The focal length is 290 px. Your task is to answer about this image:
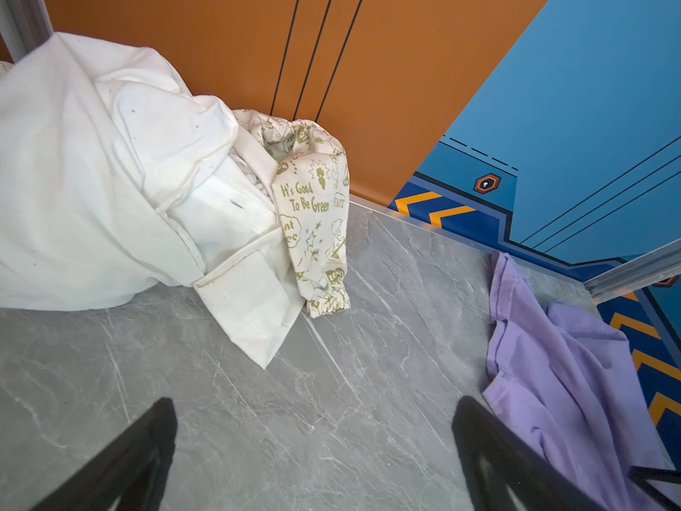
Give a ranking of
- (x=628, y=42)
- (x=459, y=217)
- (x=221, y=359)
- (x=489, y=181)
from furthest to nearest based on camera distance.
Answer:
1. (x=459, y=217)
2. (x=489, y=181)
3. (x=628, y=42)
4. (x=221, y=359)

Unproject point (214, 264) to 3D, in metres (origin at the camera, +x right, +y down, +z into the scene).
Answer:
(-0.140, 0.009, 0.306)

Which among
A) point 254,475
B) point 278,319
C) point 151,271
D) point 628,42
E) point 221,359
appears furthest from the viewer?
point 628,42

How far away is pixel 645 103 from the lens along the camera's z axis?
0.441 meters

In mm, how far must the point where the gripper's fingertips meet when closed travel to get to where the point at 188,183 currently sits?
233

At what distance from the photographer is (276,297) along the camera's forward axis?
0.344m

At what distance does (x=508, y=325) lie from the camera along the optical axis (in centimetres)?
51.5

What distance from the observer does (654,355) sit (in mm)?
664

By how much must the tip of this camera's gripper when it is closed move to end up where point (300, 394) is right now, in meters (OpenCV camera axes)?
(-0.040, 0.104, 0.242)

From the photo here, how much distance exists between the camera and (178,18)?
36.6 centimetres

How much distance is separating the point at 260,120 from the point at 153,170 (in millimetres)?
208

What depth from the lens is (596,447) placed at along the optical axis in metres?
0.465

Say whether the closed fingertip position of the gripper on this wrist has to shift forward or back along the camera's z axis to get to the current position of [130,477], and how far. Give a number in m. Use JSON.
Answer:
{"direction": "back", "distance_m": 0.029}

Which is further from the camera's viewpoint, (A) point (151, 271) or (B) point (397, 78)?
(B) point (397, 78)

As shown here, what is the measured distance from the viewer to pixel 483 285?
0.582 meters

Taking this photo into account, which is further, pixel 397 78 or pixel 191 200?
pixel 397 78

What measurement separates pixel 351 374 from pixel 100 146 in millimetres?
348

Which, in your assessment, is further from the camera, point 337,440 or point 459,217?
point 459,217

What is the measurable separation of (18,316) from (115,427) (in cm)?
14.3

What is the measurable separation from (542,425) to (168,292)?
1.742ft

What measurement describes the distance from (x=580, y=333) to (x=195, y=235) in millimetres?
661

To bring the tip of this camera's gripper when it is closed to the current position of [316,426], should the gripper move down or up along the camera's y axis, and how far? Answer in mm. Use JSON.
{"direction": "down", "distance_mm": 133}

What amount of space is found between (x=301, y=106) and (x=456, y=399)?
47.6 centimetres

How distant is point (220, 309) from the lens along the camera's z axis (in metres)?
0.304

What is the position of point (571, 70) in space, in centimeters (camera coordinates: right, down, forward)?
(31.1, -23.5, 40.9)

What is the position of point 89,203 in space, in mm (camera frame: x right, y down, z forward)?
(-212, -41, 224)

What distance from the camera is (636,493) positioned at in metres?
0.458
